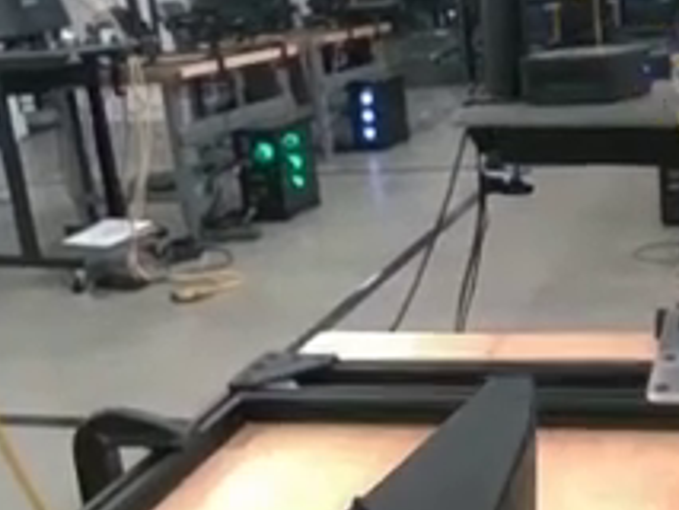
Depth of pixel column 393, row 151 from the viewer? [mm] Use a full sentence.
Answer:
Measured from the camera, pixel column 393, row 151 is 5643 mm away.
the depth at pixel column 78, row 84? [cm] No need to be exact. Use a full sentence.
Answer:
Pixel column 78, row 84 appears at a camera distance of 422 cm.
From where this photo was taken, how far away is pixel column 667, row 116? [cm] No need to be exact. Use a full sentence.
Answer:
From the lens, pixel column 667, row 116 is about 101 cm away.
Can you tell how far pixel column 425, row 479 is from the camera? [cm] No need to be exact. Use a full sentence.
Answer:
Seen from the camera, pixel column 425, row 479 lies at a depth of 8 cm.
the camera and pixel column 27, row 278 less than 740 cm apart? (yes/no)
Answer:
yes
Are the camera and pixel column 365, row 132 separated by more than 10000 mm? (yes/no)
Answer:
no
